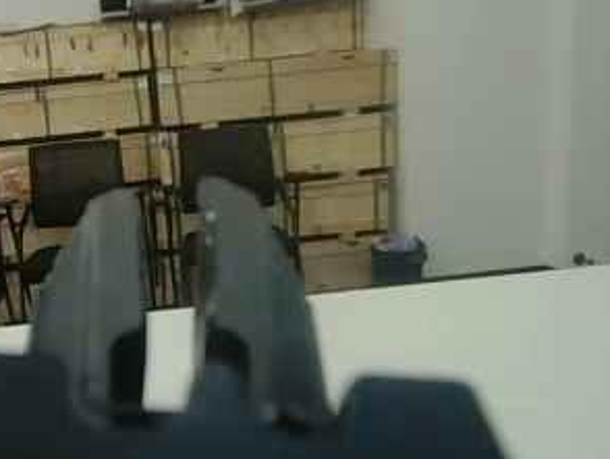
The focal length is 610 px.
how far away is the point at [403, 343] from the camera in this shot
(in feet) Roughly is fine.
2
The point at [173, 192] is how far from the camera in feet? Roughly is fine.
9
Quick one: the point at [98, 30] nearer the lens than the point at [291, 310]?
no
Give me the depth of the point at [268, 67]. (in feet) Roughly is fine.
9
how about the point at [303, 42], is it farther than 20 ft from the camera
no
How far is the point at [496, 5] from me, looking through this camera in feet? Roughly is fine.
9
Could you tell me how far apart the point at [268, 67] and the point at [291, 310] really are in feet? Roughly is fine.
10
